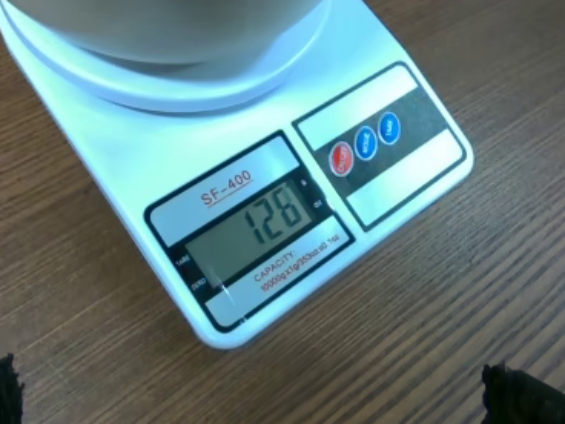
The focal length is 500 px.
aligned with the bowl seen at (158, 19) within 4.2 centimeters? Yes or no?
Answer:
No.
how to center the jaws on the scale seen at (267, 157)? left or right, up or down, how much
Give it in centimeters.
Answer:
0.2 centimeters right, 0.3 centimeters up.
Figure out the distance from the fingertips to the display seen at (257, 228). Give it in centimeters.
Answer:
10.6 centimeters.
how far forward must the claw go to be level with the bowl seen at (158, 19)
Give it in centimeters.
Answer:
7.8 centimeters.
how far ahead of the gripper tips is the scale seen at (267, 157) along its axis
Give it in centimeters.
Answer:
12.4 centimeters.
